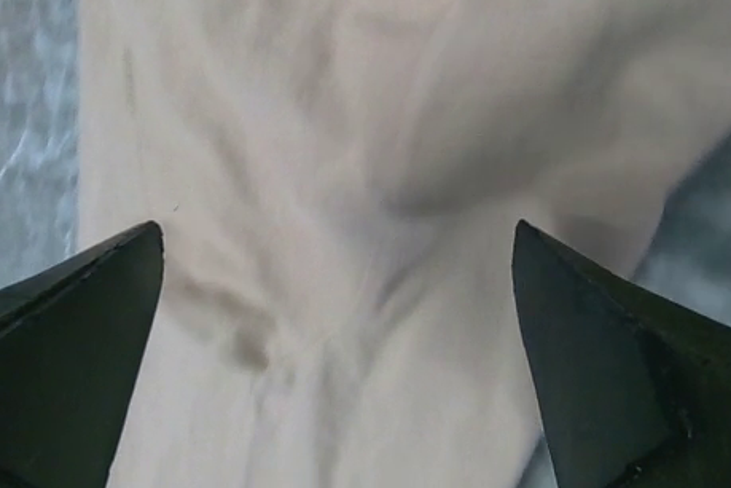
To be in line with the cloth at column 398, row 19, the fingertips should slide 0.7 inches to the right.
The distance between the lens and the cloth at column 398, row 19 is 7.1 inches.
